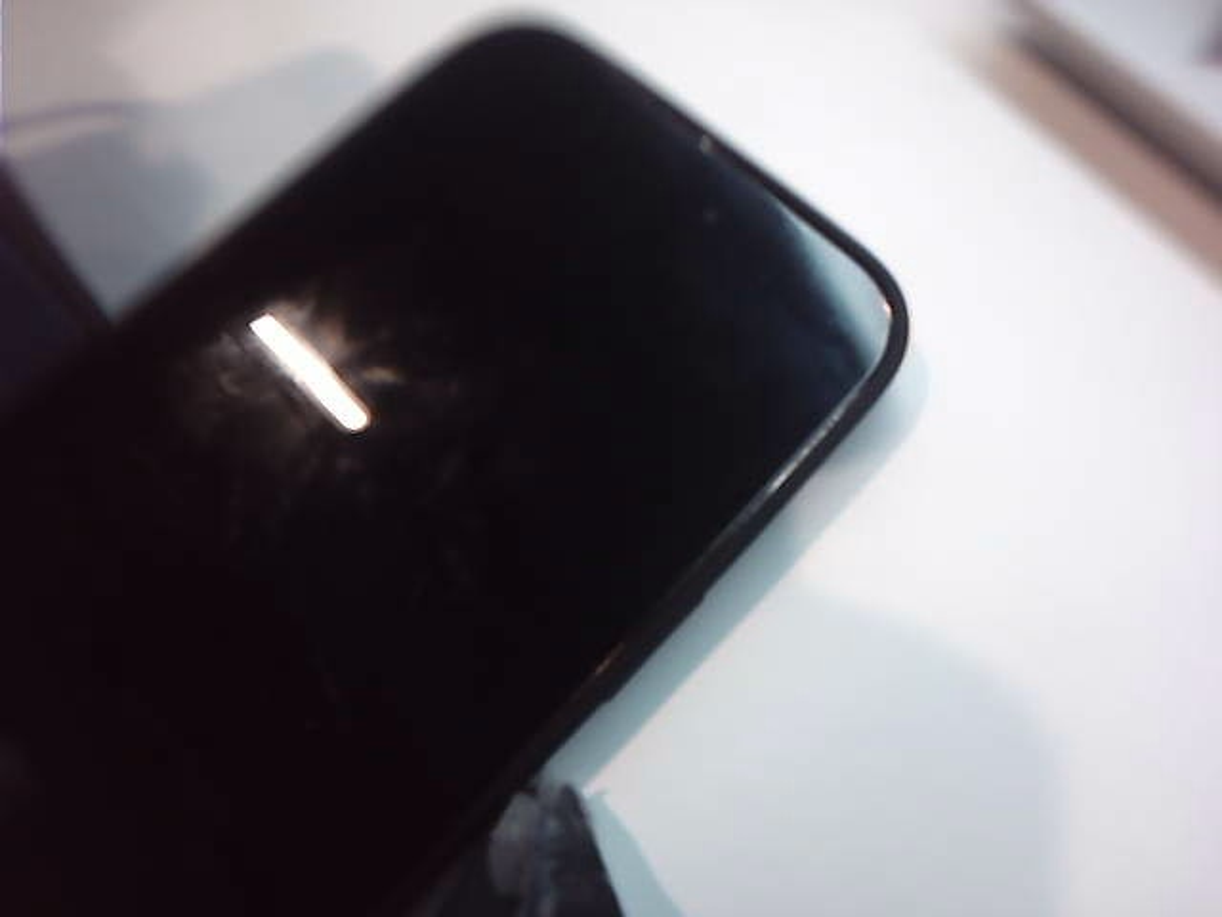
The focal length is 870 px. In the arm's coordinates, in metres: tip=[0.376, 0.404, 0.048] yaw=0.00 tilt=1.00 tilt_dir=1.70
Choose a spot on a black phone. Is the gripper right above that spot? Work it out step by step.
Black phone: at (442, 518)
Where the gripper would land: (567, 800)
Offset right in the image: about -0.018 m
Offset up in the image: about 0.035 m
Image right, in the arm's axes = (cos(yaw), sin(yaw)) = (cos(0.00), sin(0.00)) = (1.000, 0.000)
Image up, in the arm's axes = (-sin(yaw), cos(yaw)) = (0.000, 1.000)
Move = offset right * image right + offset up * image up = -0.018 * (1.000, 0.000) + 0.035 * (0.000, 1.000) = (-0.018, 0.035) m
New position = tip + move = (0.376, 0.404) + (-0.018, 0.035) = (0.358, 0.439) m
Distance to move = sqrt((-0.018)^2 + 0.035^2) = 0.039 m
Lined up (within 0.02 m)? 0.039 >= 0.02, so no
